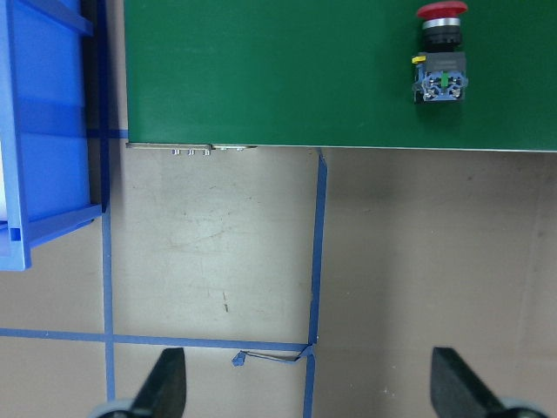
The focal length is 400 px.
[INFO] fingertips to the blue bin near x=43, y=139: Left: 22.4 centimetres; up: 9.7 centimetres; forward: 20.8 centimetres.
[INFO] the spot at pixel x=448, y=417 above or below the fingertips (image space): Below.
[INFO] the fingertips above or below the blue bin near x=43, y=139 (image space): Below.
